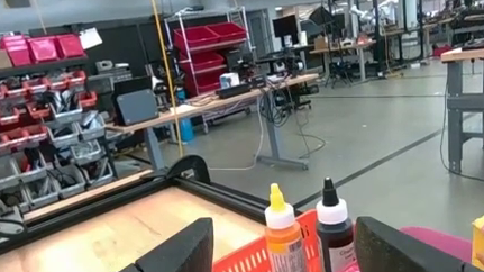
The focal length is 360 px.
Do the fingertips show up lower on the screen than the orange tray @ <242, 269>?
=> no
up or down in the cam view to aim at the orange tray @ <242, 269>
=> down
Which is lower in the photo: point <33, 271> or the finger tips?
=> point <33, 271>
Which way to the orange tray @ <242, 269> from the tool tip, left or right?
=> left
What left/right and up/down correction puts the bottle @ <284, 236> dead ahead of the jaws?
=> right 0.9in, down 4.7in
